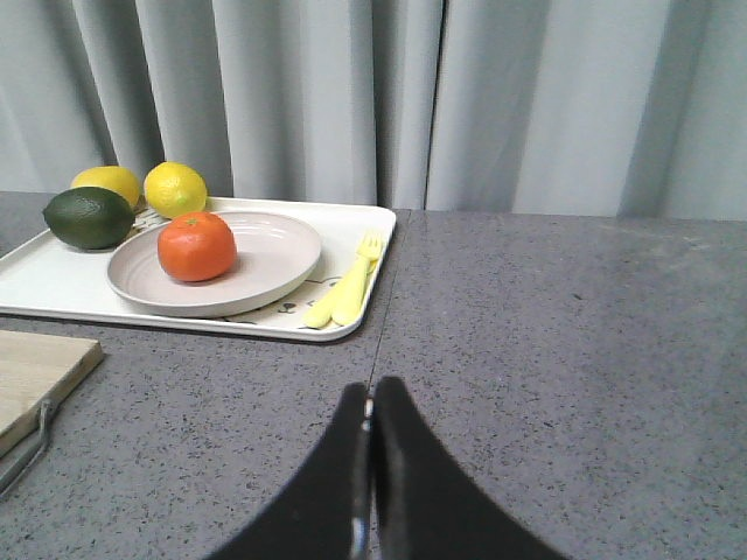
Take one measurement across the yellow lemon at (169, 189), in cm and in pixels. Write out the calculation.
Physical size ~ 6.6 cm
Edges: (145, 196), (203, 180)
Apparent size = sqrt((203 - 145)**2 + (196 - 180)**2) = 60 px
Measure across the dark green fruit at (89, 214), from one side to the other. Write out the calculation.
Physical size ~ 6.4 cm
Edges: (89, 187), (89, 249)
Apparent size = 249 - 187 = 62 px
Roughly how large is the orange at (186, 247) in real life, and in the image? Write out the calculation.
Physical size ~ 6.8 cm
Edges: (157, 252), (233, 240)
Apparent size = sqrt((233 - 157)**2 + (252 - 240)**2) = 77 px
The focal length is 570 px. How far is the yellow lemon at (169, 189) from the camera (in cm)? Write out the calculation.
Distance = focal length * physical size / apparent size = 570 * 6.6 / 60 = 62.7 cm
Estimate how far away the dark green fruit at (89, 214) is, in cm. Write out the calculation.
Distance = focal length * physical size / apparent size = 570 * 6.4 / 62 = 58.8 cm
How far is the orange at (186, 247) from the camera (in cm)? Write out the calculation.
Distance = focal length * physical size / apparent size = 570 * 6.8 / 77 = 50.3 cm
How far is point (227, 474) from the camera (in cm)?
34.6
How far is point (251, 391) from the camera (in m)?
0.413
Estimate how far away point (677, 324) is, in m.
0.476
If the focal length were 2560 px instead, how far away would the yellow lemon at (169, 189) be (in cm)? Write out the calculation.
Distance = focal length * physical size / apparent size = 2560 * 6.6 / 60 = 281.6 cm
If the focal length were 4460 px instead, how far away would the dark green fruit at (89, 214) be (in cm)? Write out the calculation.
Distance = focal length * physical size / apparent size = 4460 * 6.4 / 62 = 460.4 cm
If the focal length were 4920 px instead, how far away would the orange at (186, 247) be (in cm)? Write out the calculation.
Distance = focal length * physical size / apparent size = 4920 * 6.8 / 77 = 434.5 cm
